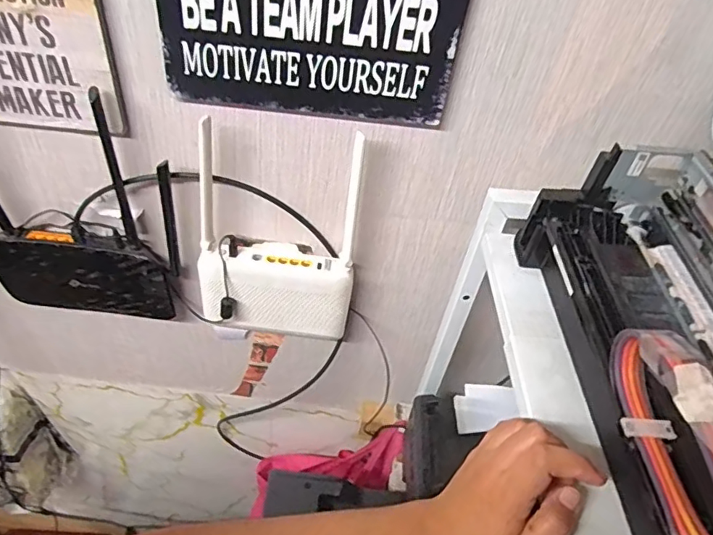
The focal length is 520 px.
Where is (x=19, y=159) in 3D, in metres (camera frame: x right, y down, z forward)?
(-0.386, -0.123, 0.559)

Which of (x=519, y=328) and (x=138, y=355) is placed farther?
(x=138, y=355)

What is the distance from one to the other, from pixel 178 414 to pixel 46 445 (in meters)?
0.306

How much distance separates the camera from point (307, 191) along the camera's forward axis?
0.570 meters

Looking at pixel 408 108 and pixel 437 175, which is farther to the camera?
pixel 437 175

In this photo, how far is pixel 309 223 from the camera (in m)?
0.601

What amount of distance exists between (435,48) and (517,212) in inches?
6.61

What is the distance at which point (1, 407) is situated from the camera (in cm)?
83.8

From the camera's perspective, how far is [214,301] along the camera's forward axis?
625 mm

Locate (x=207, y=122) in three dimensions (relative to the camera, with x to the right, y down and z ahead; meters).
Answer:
(-0.142, -0.137, 0.478)

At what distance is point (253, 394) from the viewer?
0.864 m

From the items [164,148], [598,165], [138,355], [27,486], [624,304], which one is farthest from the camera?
[27,486]

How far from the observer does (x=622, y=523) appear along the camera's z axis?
1.121ft

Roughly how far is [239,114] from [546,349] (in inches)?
14.03

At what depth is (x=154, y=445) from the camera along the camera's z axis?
1022 millimetres

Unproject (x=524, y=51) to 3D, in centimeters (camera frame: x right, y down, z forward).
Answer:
(14.3, -18.6, 45.9)

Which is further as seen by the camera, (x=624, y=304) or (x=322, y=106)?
(x=322, y=106)

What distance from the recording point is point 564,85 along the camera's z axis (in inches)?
18.87

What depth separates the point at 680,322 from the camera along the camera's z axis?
1.366 feet

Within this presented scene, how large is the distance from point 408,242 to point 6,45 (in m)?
0.457

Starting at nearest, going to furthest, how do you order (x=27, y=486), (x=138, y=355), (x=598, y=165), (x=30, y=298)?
1. (x=598, y=165)
2. (x=30, y=298)
3. (x=138, y=355)
4. (x=27, y=486)

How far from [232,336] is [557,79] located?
523 millimetres

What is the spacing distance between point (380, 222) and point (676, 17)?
31.3cm
